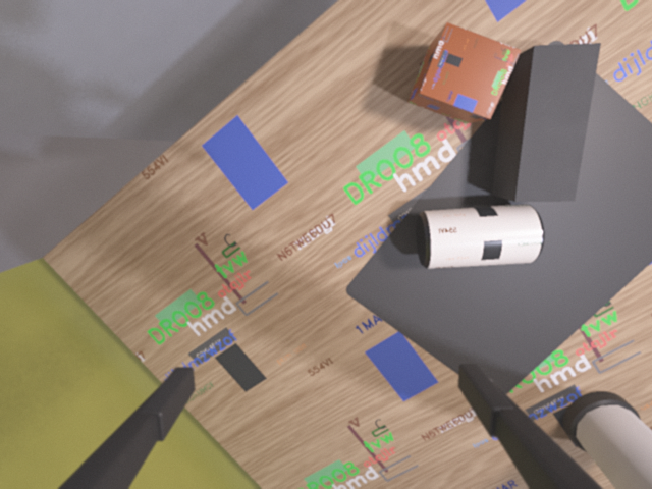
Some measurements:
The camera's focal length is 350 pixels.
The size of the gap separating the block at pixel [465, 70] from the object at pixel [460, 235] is 3.6 in.
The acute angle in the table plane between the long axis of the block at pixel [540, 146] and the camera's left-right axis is 89°.
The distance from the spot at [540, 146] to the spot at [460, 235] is 4.5 in.
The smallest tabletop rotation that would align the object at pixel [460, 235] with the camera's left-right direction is 5°.
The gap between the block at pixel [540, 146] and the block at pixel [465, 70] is 0.6 in.
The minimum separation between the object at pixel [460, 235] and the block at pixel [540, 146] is 0.3 in.
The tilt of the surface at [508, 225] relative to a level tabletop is 32°.
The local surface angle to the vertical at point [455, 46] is 90°.
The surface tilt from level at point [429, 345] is 1°.
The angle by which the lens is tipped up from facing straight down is 16°.
